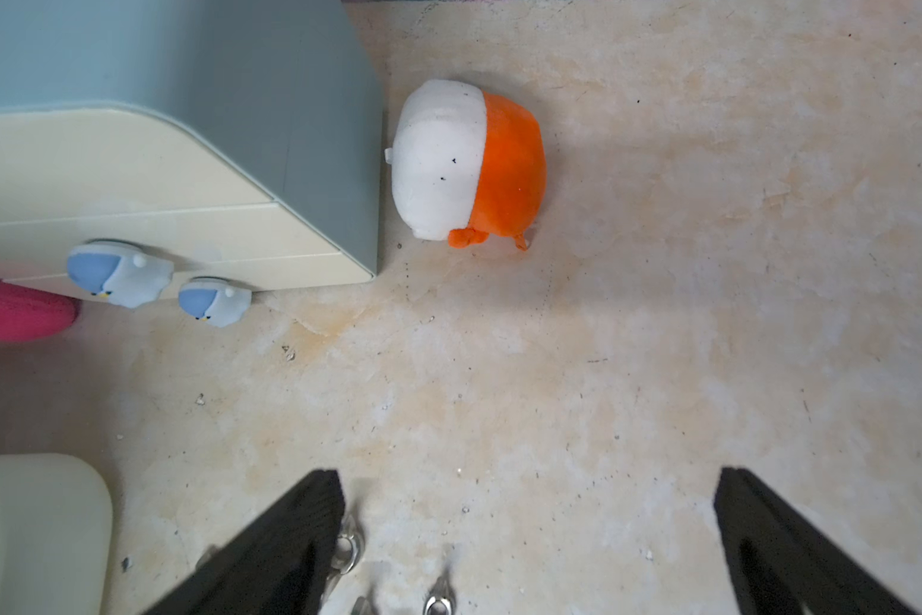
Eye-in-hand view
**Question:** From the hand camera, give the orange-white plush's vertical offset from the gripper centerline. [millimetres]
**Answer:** 42 millimeters up

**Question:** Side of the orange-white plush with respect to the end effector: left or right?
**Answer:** Left

